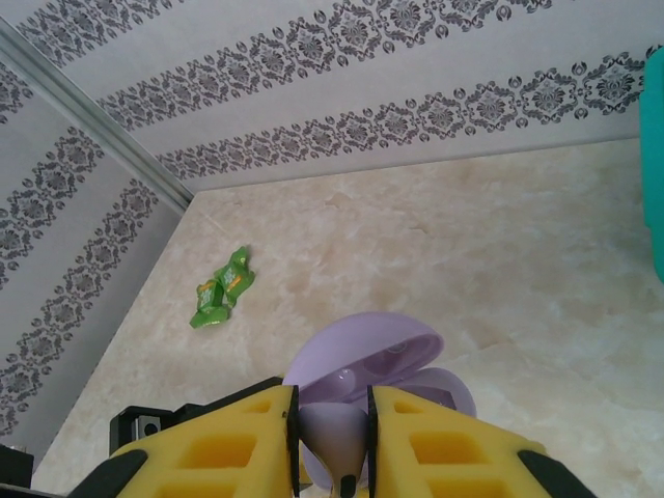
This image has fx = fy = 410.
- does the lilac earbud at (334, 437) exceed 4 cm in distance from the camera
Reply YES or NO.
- YES.
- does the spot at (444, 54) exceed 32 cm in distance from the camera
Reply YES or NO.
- YES.
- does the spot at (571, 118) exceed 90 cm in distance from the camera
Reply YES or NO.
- NO.
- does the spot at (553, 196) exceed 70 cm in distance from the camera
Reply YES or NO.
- NO.
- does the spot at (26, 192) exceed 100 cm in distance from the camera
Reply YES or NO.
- NO.
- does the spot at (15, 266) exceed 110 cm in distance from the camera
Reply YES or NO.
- NO.
